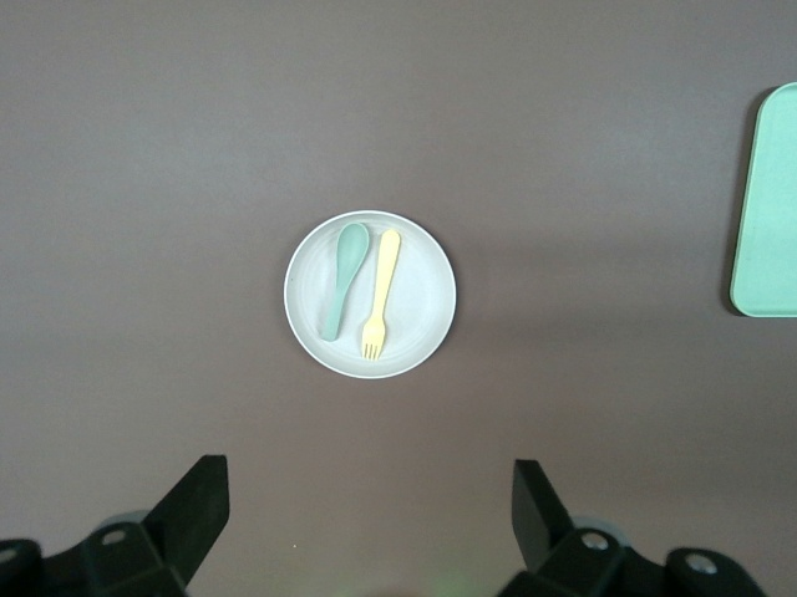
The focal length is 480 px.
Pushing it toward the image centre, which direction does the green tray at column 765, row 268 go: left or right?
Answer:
Left
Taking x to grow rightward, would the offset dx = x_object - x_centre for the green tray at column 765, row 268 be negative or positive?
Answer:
Positive
